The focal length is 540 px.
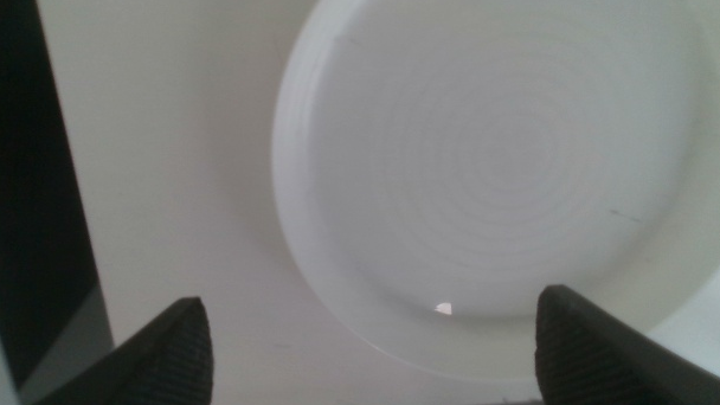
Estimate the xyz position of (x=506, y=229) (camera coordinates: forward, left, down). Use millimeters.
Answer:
(221, -60, 11)

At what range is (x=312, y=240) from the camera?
0.214 m

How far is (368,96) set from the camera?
0.202m

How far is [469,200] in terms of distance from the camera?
0.710 ft

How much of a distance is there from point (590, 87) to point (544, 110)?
19 millimetres

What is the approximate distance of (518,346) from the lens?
236 mm

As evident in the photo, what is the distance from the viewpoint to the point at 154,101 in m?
0.202

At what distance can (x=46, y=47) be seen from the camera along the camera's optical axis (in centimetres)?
20.0

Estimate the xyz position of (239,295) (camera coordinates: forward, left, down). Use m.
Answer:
(0.230, 0.051, 0.040)

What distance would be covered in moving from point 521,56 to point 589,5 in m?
0.029

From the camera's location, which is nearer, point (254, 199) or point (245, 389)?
point (254, 199)

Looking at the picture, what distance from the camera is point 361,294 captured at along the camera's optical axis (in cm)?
22.3

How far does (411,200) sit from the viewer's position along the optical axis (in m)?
0.215

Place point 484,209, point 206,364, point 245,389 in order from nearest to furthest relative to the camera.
point 206,364 → point 484,209 → point 245,389

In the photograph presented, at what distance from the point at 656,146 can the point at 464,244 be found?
8.4 centimetres

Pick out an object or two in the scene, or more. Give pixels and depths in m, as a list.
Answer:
- white bowl (500, 174): 0.213 m

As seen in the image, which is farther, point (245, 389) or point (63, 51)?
point (245, 389)

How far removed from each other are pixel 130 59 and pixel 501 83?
0.451 feet
